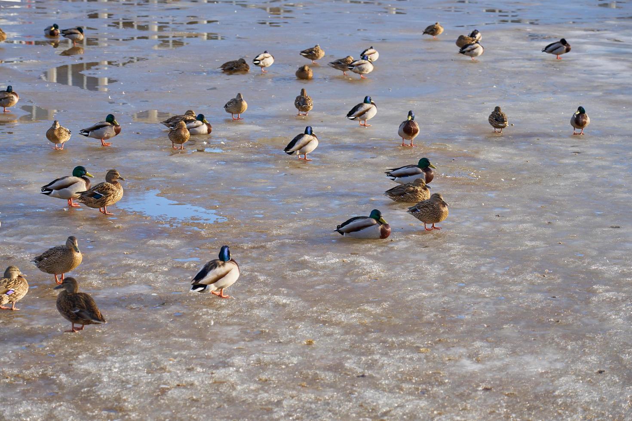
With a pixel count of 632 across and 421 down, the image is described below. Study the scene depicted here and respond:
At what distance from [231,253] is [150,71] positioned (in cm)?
1360

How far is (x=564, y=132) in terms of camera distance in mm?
15992

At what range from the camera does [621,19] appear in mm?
34094

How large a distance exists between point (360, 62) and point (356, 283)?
46.1 ft

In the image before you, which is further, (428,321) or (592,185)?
(592,185)

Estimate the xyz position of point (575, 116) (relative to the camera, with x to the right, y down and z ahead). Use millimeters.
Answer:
(5111, -1850, 15602)

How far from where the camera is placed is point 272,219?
10695 millimetres

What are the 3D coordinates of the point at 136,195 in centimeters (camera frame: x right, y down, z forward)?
(-268, -22, 1179)

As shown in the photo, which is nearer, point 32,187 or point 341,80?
point 32,187

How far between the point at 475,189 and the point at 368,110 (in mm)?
4619

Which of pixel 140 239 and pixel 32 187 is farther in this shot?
pixel 32 187

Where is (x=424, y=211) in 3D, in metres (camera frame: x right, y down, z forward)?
(1.38, 0.01, 10.14)

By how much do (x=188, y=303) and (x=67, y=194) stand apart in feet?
13.0

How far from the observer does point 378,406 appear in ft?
19.7

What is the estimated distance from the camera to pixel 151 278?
850 cm

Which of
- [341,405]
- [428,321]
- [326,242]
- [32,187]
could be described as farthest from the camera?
[32,187]

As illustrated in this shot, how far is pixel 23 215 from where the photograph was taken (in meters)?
10.6

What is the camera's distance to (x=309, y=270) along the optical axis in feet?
29.0

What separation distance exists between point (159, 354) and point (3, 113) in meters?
12.1

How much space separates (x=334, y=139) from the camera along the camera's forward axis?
15.4 metres

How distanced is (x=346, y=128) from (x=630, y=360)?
401 inches

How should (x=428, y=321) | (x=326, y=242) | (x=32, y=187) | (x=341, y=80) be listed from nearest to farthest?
(x=428, y=321) < (x=326, y=242) < (x=32, y=187) < (x=341, y=80)

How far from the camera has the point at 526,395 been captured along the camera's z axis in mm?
6199
